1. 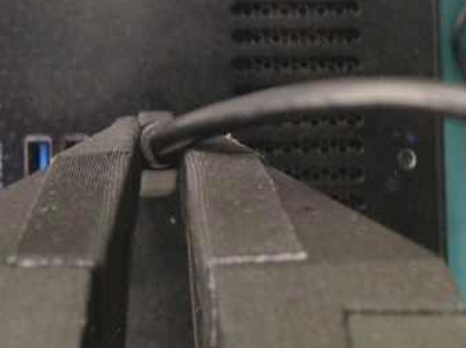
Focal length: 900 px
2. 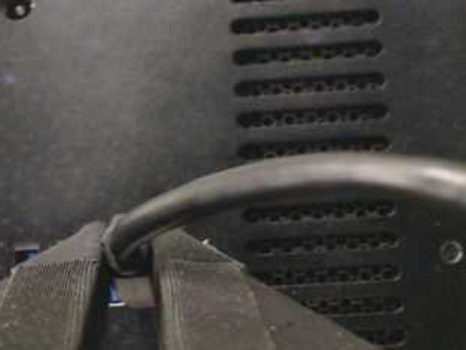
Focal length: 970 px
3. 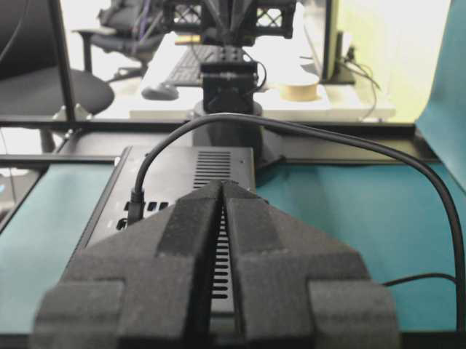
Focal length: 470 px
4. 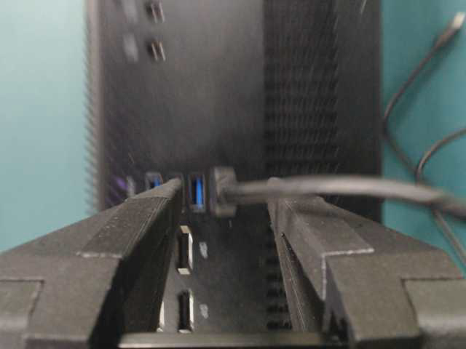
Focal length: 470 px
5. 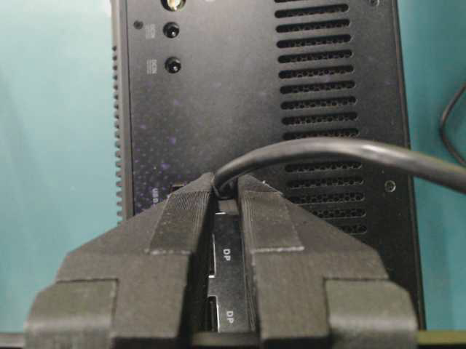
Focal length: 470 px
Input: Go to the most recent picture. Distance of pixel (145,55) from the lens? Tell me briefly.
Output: Pixel (145,55) is at a depth of 186 mm.
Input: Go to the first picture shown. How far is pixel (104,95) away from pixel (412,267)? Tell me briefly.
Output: As the crow flies, pixel (104,95) to pixel (412,267) is 111 mm.
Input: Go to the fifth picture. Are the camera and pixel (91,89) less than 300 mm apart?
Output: no
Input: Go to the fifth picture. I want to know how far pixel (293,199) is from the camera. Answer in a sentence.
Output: The distance between the camera and pixel (293,199) comes out to 180 mm.
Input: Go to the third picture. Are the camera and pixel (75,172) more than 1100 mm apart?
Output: no
